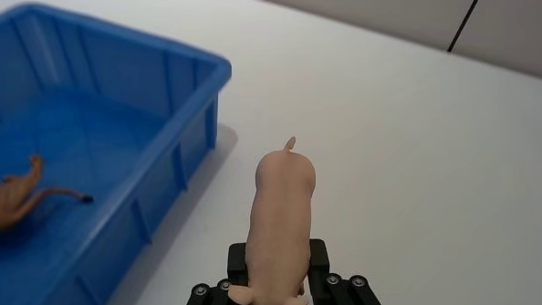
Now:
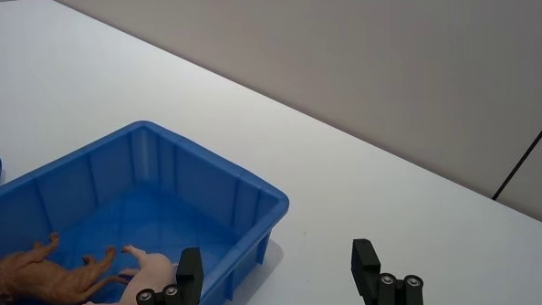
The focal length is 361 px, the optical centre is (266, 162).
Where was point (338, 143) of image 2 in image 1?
[279, 19]
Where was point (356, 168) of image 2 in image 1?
[303, 41]
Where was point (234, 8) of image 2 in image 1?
out of view
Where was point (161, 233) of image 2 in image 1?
[89, 138]
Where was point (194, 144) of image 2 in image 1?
[103, 22]
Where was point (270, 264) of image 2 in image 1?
[224, 148]
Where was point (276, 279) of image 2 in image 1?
[235, 162]
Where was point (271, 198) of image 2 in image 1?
[208, 64]
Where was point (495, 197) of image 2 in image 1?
[450, 49]
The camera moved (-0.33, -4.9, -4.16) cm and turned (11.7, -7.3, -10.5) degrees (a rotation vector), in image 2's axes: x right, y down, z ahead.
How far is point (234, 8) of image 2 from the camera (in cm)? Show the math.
Same point in image 1: out of view, so can't triangulate
Depth by eye ≈ 56.8 cm
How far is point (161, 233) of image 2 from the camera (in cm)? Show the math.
Same point in image 1: (89, 138)
Lens distortion: small
Without the rotation = (89, 138) rotated by (-11.7, 7.3, 10.5) degrees = (143, 185)
Parallax in y = 185 - 233 = -48 px
Pixels from centre = 185 - 162 = 23 px
Depth = (focal length · move down - pixels from centre · move ahead) / parallax = (361 · (-4.9) - 23 · (-4.16)) / (-48) = (-1768.9 - (-95.68)) / (-48) = -1673.22 / (-48) = 34.9 cm
